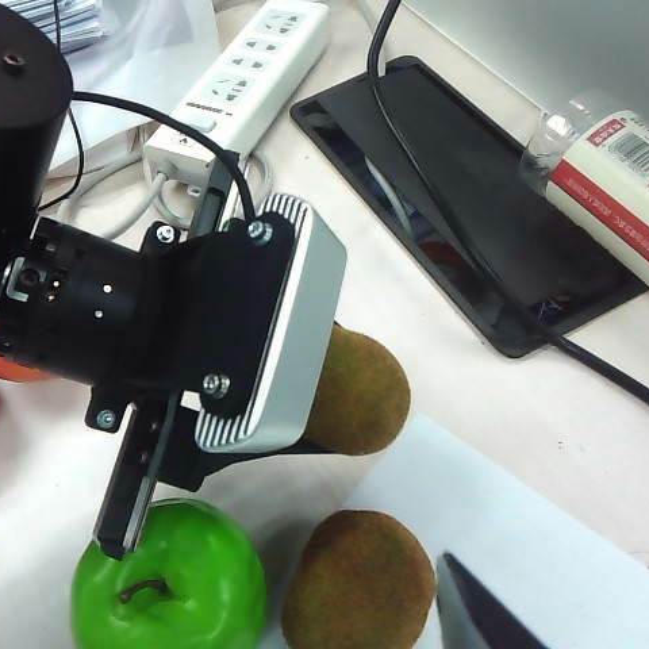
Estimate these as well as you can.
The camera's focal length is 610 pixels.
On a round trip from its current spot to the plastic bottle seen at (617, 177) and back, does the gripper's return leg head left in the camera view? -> yes
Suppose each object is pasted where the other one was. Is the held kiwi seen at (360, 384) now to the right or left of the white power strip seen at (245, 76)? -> left
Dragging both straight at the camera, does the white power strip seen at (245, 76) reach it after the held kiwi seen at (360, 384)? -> yes
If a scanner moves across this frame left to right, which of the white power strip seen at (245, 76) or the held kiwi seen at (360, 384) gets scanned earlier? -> the white power strip
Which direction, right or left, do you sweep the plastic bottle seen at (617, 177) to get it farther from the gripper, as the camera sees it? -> right
